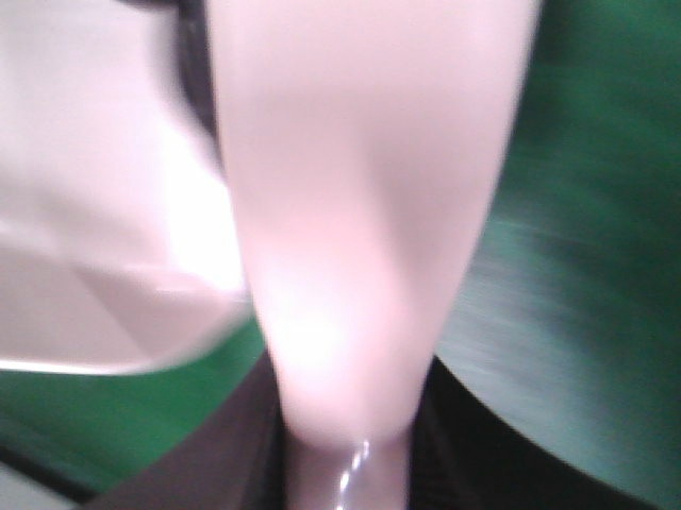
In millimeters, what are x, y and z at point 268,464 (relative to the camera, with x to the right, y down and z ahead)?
(-10, 32, 74)

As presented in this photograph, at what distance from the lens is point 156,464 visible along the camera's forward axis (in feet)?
0.219

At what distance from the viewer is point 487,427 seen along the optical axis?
79mm

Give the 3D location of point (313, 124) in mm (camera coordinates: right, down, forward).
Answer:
(-4, -18, 82)

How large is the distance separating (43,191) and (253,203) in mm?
173

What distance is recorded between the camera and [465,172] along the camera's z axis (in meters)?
0.090

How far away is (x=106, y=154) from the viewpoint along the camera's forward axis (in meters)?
0.208

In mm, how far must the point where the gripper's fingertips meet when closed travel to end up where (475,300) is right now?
53

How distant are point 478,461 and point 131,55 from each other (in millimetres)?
179

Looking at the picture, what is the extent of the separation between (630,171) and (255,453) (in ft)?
0.369

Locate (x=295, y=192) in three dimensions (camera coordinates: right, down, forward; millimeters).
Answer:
(-7, -7, 86)

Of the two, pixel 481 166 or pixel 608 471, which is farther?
pixel 608 471

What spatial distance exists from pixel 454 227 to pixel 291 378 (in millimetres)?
41

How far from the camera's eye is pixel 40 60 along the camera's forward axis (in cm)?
20.2

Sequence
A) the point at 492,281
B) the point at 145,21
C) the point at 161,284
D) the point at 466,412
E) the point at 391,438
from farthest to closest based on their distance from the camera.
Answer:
the point at 161,284, the point at 145,21, the point at 492,281, the point at 391,438, the point at 466,412

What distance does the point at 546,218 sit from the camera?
140mm

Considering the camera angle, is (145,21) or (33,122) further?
(33,122)

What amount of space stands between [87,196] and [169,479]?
0.595ft

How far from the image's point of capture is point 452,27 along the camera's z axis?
79 millimetres

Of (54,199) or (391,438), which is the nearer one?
(391,438)

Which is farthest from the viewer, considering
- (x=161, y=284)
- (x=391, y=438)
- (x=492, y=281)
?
(x=161, y=284)

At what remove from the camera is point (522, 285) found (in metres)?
0.150

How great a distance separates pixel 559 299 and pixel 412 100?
93 mm

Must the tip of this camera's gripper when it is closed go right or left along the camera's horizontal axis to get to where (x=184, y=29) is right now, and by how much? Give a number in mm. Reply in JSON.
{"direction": "left", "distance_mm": 47}

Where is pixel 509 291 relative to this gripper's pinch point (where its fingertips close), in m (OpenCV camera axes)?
(0.048, -0.015, 0.031)

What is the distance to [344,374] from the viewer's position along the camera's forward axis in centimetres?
8.9

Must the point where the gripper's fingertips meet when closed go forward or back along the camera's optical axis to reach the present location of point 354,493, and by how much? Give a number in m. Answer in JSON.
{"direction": "back", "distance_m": 0.029}
